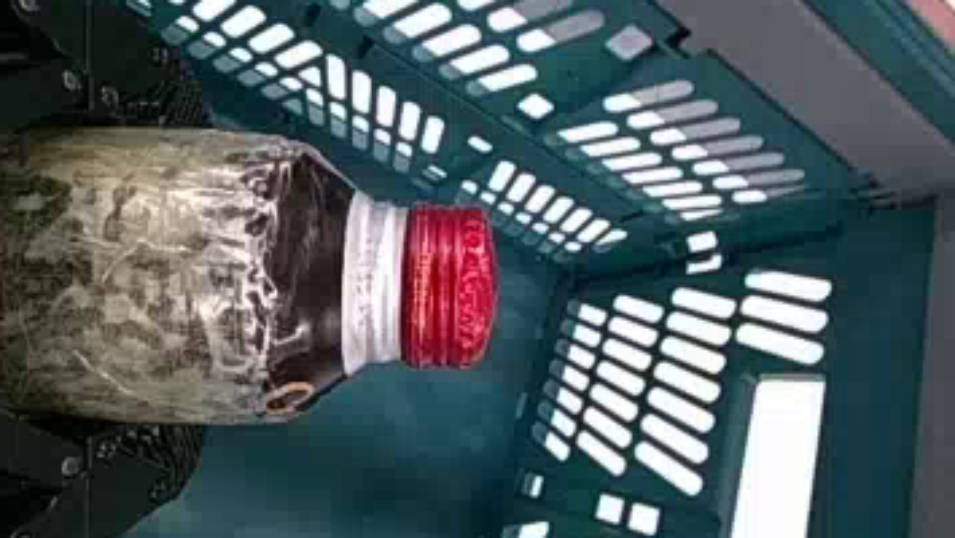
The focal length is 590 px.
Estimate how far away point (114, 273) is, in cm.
12.3
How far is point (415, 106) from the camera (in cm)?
27.5
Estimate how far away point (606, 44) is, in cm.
20.3
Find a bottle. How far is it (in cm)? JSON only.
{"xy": [146, 275], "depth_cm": 12.2}
